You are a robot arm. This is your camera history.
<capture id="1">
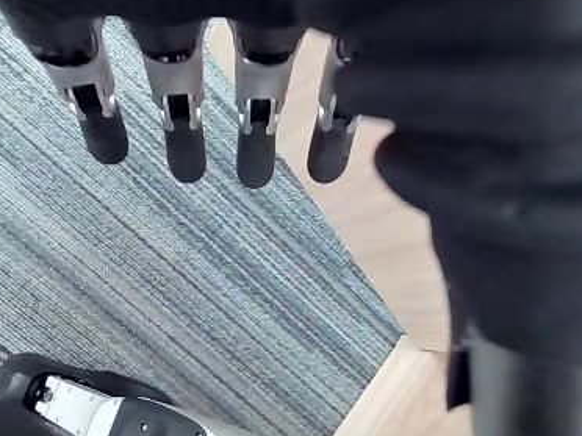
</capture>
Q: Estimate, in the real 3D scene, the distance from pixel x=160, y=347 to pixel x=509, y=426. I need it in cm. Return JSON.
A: {"value_cm": 48.5}
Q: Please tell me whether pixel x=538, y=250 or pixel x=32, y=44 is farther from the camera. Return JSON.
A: {"value": "pixel x=32, y=44"}
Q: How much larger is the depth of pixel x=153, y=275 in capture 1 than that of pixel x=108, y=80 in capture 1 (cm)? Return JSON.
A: {"value_cm": 38.0}
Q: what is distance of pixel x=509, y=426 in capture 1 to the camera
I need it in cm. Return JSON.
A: {"value_cm": 7.2}
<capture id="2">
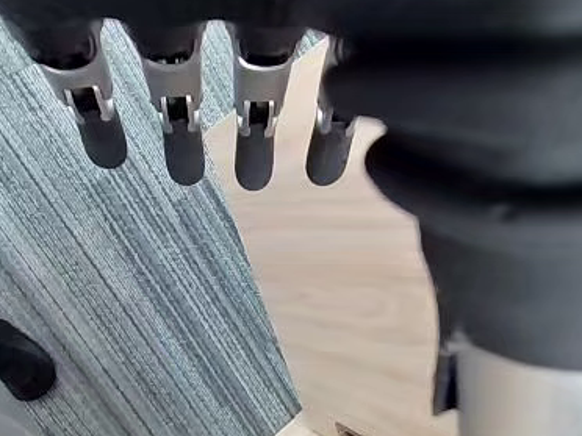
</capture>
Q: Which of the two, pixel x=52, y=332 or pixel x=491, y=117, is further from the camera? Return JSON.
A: {"value": "pixel x=52, y=332"}
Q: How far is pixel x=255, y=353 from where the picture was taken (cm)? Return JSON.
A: {"value_cm": 67.0}
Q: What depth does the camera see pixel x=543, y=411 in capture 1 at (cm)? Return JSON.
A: {"value_cm": 6.8}
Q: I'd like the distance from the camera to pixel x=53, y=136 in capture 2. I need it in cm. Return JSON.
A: {"value_cm": 55.6}
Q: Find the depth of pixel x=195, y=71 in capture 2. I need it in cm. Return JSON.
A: {"value_cm": 13.8}
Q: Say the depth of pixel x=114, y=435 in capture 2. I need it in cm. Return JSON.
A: {"value_cm": 56.5}
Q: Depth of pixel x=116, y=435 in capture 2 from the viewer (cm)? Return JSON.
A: {"value_cm": 56.6}
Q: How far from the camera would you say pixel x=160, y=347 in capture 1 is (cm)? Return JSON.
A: {"value_cm": 50.8}
